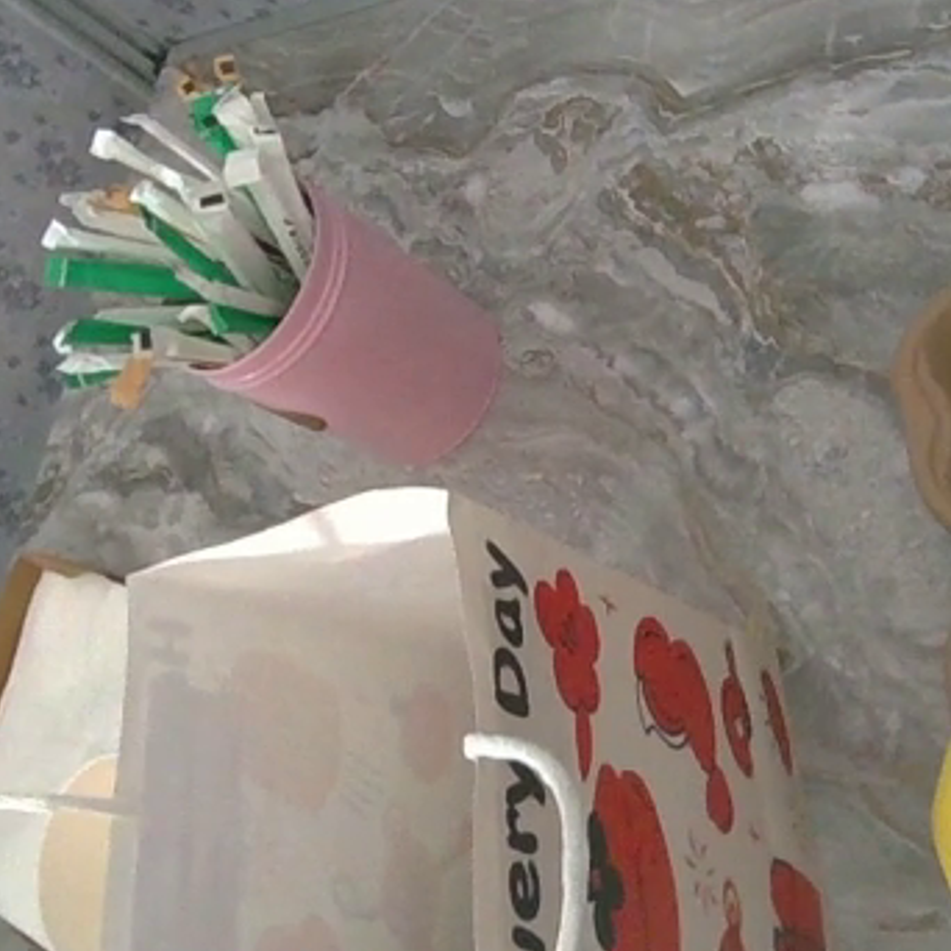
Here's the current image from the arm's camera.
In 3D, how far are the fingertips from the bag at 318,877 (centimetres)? 28.7
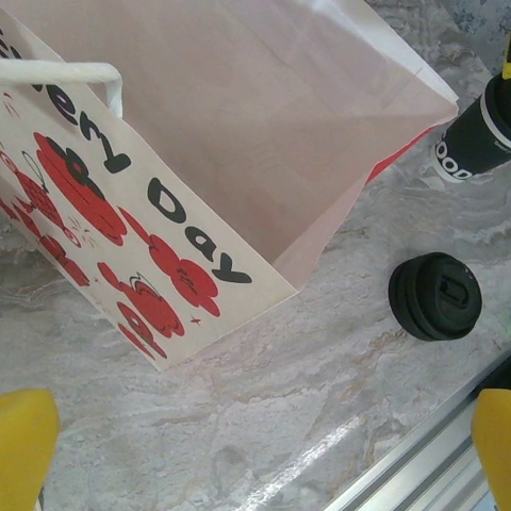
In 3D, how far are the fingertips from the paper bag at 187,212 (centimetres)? 6.0
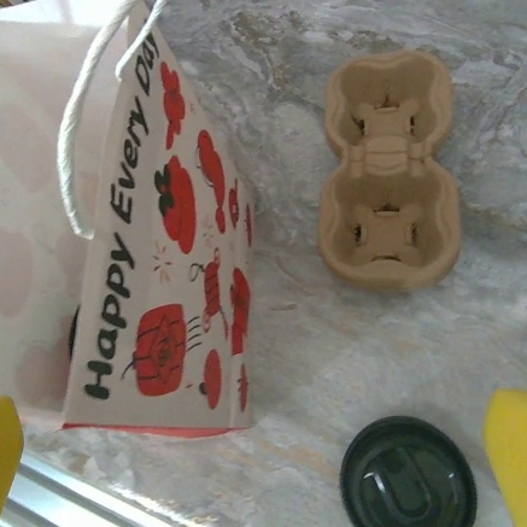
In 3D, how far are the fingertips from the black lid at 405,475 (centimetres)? 27.1
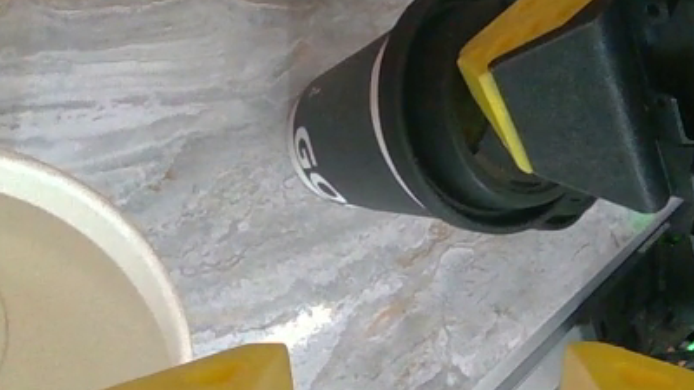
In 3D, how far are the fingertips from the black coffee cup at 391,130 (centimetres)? 13.3
